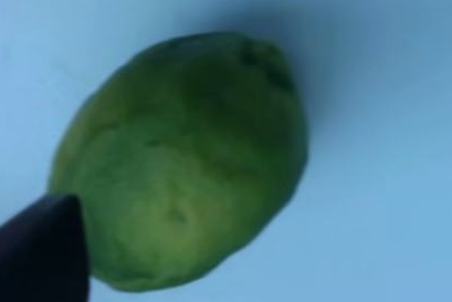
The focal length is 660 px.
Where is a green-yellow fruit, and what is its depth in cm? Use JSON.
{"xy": [180, 158], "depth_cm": 15.0}
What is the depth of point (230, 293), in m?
0.239
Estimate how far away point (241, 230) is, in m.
0.158
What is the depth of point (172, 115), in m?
0.154
